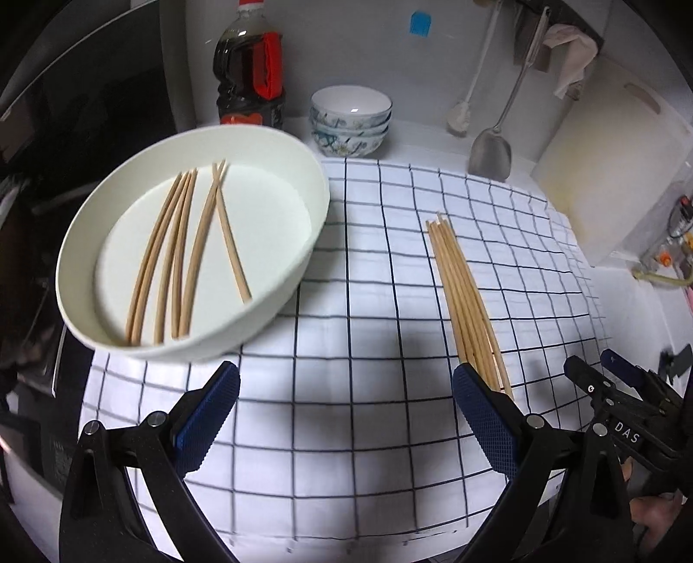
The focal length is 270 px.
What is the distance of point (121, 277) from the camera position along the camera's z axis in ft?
0.656

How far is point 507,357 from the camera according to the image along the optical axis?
23.8cm

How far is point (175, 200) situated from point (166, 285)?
11.8 centimetres

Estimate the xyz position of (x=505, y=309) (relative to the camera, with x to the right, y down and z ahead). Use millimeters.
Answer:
(183, 23, 269)

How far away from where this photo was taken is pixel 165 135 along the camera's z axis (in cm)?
28.2

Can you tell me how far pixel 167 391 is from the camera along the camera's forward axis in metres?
0.177

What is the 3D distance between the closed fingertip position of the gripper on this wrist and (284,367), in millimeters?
97

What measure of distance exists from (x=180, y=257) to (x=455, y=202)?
0.354m

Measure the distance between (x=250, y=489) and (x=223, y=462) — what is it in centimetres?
3.0

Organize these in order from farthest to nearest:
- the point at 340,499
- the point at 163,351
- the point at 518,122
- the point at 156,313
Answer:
the point at 518,122
the point at 156,313
the point at 340,499
the point at 163,351

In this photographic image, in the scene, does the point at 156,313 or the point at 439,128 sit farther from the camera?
the point at 439,128

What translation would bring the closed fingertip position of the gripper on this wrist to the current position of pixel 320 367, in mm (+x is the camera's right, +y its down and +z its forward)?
(-22, 29, 82)

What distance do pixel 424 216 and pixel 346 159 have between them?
0.448 feet

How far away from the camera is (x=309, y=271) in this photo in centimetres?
26.0

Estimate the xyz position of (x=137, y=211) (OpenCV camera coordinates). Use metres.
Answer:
(-0.260, -0.098, 0.245)

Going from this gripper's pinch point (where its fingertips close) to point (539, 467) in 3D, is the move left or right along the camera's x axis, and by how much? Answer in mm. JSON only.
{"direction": "right", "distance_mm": 50}

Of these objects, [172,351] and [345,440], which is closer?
[172,351]

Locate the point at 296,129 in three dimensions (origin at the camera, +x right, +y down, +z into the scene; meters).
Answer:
(-0.084, -0.269, 0.383)

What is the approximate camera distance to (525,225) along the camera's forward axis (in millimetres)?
360

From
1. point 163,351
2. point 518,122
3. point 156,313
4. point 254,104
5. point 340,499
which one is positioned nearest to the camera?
point 163,351

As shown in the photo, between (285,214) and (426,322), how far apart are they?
18.0 cm

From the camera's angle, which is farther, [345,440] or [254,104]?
[254,104]

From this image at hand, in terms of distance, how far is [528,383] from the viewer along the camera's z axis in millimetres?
224

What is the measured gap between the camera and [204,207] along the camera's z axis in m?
0.253

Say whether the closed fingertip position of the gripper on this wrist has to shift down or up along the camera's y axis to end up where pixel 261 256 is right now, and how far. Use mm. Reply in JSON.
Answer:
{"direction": "up", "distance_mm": 66}

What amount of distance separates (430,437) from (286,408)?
0.121 m

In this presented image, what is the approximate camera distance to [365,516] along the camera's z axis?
14.8 cm
